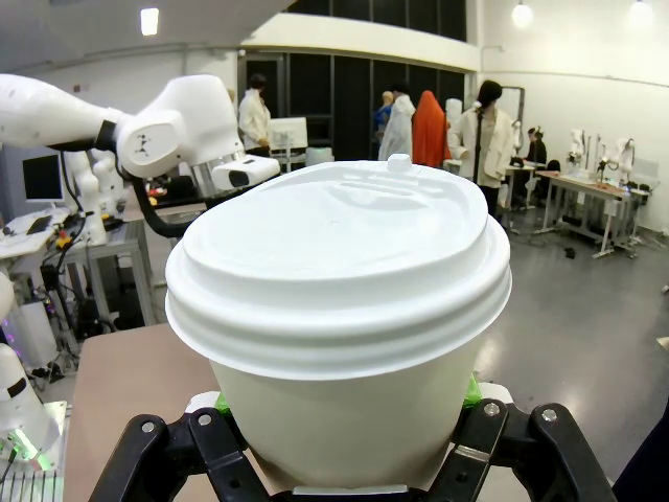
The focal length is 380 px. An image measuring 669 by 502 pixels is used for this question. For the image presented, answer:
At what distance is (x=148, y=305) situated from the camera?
80.71 inches

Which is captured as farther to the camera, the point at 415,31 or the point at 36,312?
the point at 415,31

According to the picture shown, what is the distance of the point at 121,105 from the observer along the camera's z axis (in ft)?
16.855

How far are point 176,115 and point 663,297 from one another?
422.2cm

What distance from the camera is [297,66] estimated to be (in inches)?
228.68

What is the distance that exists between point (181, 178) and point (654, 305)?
157.56 inches

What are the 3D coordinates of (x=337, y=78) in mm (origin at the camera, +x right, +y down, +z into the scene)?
(50, -3087, 6079)

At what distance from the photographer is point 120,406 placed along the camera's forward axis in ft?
2.016

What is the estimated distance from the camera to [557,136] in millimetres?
5765

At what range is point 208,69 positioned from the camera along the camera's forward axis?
5589 mm

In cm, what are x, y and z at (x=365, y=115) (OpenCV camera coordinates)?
(55.4, -254.9, 647.9)

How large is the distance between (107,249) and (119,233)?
0.215m

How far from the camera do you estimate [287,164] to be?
5022 millimetres

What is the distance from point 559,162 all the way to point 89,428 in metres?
6.933

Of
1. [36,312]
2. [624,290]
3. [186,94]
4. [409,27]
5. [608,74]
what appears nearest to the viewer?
[186,94]

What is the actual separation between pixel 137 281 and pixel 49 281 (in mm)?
546

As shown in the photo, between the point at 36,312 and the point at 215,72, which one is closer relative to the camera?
the point at 36,312

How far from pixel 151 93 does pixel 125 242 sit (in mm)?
4633

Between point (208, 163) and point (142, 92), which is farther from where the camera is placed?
point (142, 92)

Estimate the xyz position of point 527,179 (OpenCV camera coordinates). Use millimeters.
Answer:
(3234, -1328, 5749)

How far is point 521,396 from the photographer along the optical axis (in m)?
1.849

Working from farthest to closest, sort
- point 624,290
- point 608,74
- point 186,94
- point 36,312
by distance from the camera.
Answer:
1. point 608,74
2. point 624,290
3. point 36,312
4. point 186,94

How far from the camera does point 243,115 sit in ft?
13.119
